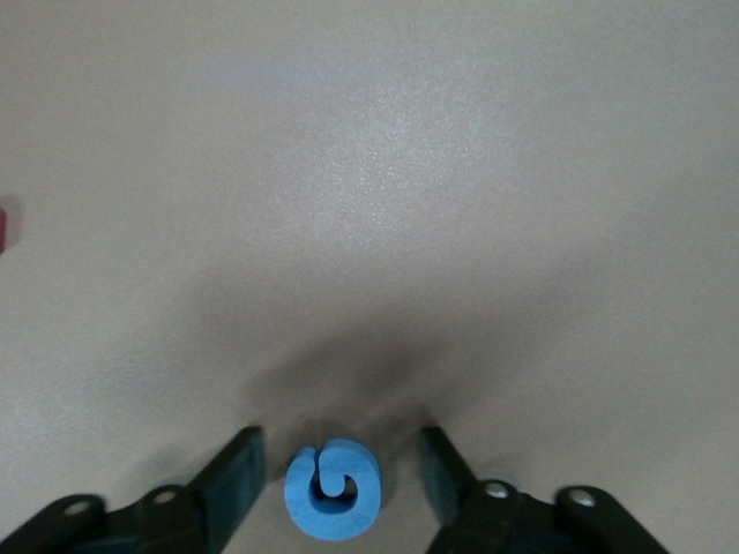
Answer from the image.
1. Length of the straight line joining the surface at (x=423, y=79) and the blue letter at (x=331, y=494) in centimetres? Leave out the unit.
14
2. Is it more than 27 centimetres from the camera to the surface at (x=661, y=113)?
no
3. How far from the camera would you say the blue letter at (x=331, y=494) is in centimetres? Leave out the unit.
14
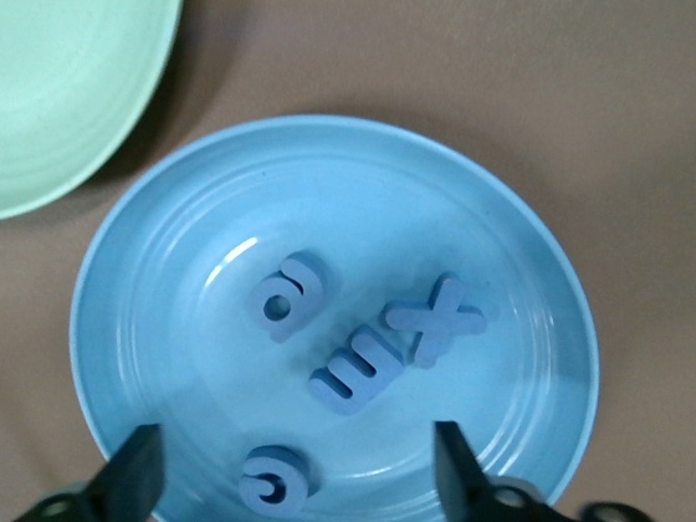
4. Length of the straight line joining the surface at (x=52, y=98) and the surface at (x=208, y=179) in centimetres? Leave out the unit.
7
5. Is it more than 10 centimetres from the camera to the surface at (x=168, y=346)?
yes
6. How far from the camera would you say the blue plate at (x=528, y=256) is in centimetres? Leave out the unit.
16
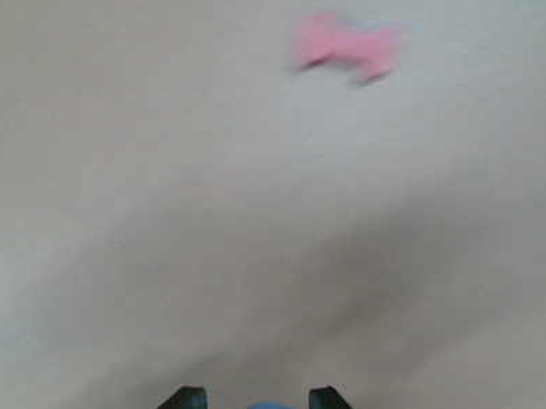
7. Length of the straight line joining the surface at (x=534, y=375) and the surface at (x=317, y=306) in centimetres? Leave out the unit.
8
8. Is it more than 33 centimetres from the camera to the surface at (x=317, y=306)?
no
9. How far from the camera would you say the surface at (x=425, y=15) is in centimetres? Leave out the unit.
19
